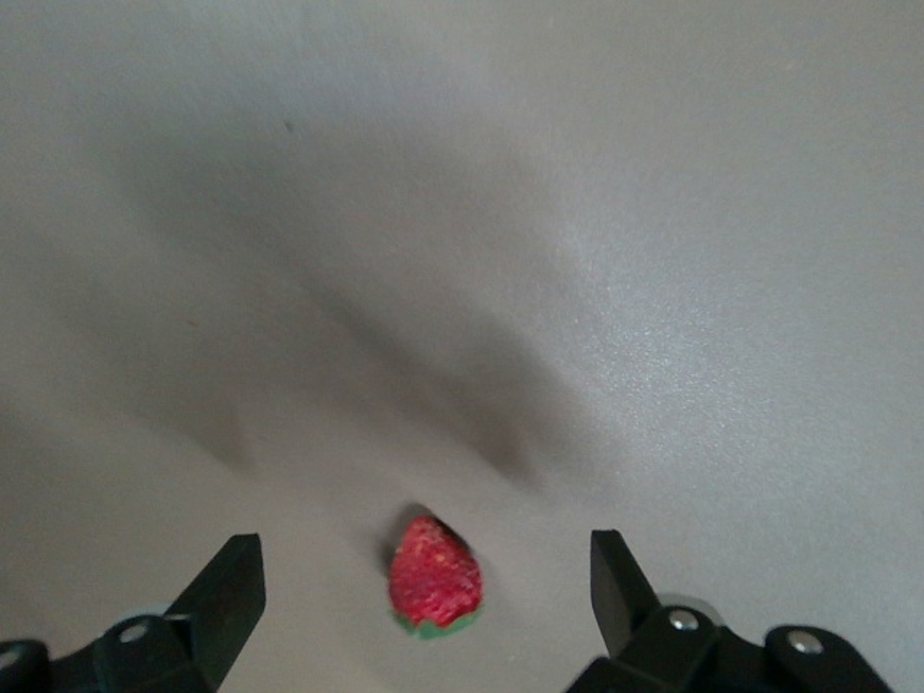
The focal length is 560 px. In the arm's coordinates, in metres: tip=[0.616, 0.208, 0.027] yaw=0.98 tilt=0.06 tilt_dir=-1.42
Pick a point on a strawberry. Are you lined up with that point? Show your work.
Strawberry: at (435, 573)
Going straight down, the gripper lands at: (437, 506)
Offset right in the picture ≈ 0.000 m
Offset up in the picture ≈ -0.014 m
Picture right, in the arm's axes = (cos(yaw), sin(yaw)) = (cos(0.98), sin(0.98)) = (0.557, 0.830)
Picture up, in the arm's axes = (-sin(yaw), cos(yaw)) = (-0.830, 0.557)
Move = offset right × picture right + offset up × picture up = 0.000 × (0.557, 0.830) + (-0.014) × (-0.830, 0.557) = (0.012, -0.008) m
Target = tip + move = (0.616, 0.208) + (0.012, -0.008) = (0.628, 0.200) m
Length of the move = √(0.012² + (-0.008)²) = 0.014 m
Lined up (within 0.02 m)? 0.014 < 0.02, so yes
